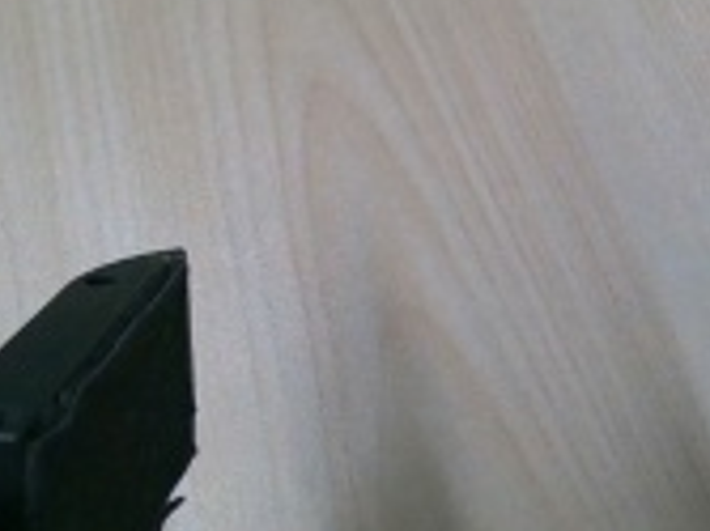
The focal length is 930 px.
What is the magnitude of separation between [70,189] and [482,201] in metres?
0.07

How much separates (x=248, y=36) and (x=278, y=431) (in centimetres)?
7.2

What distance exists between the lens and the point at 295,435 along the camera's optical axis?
0.14 meters

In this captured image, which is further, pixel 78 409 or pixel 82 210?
pixel 82 210

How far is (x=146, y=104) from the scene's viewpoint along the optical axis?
0.17m

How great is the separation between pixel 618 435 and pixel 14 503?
3.45 inches

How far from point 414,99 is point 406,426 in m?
0.06

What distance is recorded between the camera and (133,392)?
0.08m

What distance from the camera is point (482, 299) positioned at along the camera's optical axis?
0.459ft

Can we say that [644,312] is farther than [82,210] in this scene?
No

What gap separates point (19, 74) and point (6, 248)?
35 millimetres

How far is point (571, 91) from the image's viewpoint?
15.1 centimetres

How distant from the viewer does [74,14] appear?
0.18m

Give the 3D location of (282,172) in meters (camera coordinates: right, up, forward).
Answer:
(-0.012, 0.016, 0.155)

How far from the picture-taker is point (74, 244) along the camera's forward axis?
0.16 metres

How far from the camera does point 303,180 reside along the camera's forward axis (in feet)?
0.50

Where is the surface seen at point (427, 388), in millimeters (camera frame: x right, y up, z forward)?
(11, -18, 136)

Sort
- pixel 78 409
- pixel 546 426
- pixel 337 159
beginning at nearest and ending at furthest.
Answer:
pixel 78 409 < pixel 546 426 < pixel 337 159

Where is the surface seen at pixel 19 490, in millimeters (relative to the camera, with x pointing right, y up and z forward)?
(-23, -15, 65)

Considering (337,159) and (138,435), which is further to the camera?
(337,159)

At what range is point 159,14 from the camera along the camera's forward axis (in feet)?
0.56

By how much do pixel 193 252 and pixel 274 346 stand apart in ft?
0.07

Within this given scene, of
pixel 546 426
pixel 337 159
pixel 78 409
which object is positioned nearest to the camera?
pixel 78 409
